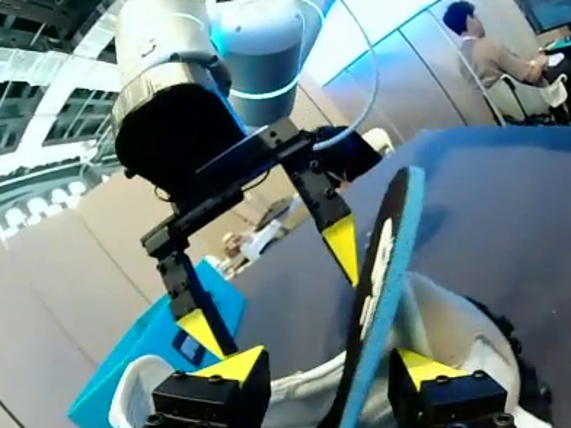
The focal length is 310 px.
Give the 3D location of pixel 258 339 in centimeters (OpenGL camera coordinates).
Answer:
(-4.7, -19.9, -46.3)

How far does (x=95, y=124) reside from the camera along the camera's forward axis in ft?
18.773

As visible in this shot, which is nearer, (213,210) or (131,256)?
(213,210)

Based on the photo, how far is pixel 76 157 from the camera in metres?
5.683

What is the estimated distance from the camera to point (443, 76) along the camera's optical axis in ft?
5.689

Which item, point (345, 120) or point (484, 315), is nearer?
point (484, 315)

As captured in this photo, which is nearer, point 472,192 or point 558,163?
point 558,163

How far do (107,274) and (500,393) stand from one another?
2.480 meters

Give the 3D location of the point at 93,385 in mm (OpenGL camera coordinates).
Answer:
(-412, -335, -473)

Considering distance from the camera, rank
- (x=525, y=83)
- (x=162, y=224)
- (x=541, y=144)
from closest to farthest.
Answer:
1. (x=162, y=224)
2. (x=541, y=144)
3. (x=525, y=83)

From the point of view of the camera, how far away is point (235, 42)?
28.8 cm

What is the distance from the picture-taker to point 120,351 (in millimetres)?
604

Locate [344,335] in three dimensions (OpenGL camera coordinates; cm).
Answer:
(6.2, -13.4, -31.6)

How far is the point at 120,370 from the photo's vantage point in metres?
0.322

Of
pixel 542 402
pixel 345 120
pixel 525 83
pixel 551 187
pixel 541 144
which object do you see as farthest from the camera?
pixel 345 120

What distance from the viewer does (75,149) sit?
5.571 m

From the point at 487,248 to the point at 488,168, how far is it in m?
0.190

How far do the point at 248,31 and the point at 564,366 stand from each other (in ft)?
1.275

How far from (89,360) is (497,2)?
3.718 meters

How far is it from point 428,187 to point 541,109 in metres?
1.636

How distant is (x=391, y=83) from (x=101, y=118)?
20.508ft

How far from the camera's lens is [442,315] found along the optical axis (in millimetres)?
99

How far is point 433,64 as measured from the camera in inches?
67.80
